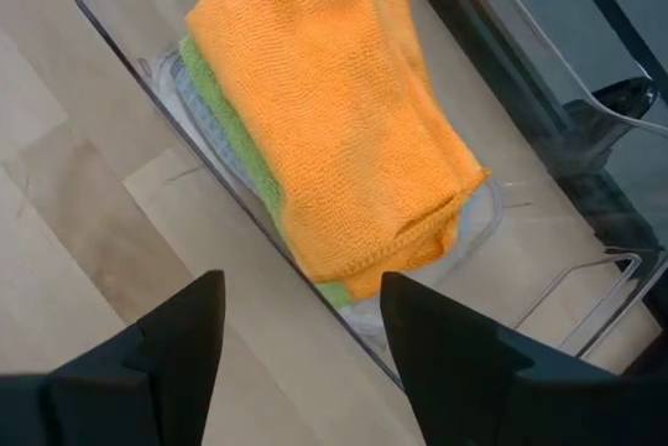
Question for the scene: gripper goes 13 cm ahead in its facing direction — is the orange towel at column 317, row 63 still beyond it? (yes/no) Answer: No
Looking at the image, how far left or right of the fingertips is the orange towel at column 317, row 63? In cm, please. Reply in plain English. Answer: With respect to the gripper tips, the lateral displacement of the orange towel at column 317, row 63 is 0.7 cm to the right.
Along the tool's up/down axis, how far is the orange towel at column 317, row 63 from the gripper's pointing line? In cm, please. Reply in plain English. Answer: In tool coordinates, the vertical delta from the gripper's pointing axis to the orange towel at column 317, row 63 is 5.9 cm up.
